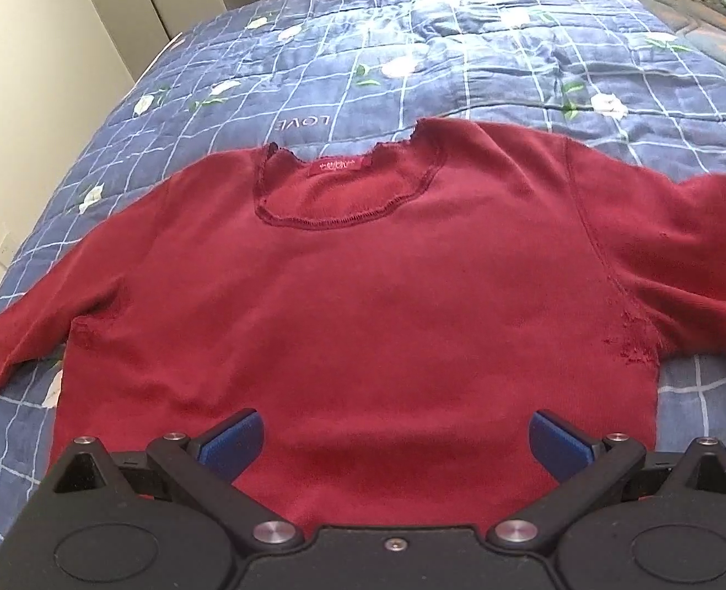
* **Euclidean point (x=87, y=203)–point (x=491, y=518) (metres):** 0.564
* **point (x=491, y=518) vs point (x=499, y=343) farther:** point (x=499, y=343)
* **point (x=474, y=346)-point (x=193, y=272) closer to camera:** point (x=474, y=346)
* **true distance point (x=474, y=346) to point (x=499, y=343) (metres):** 0.013
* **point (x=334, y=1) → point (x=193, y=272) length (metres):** 0.696
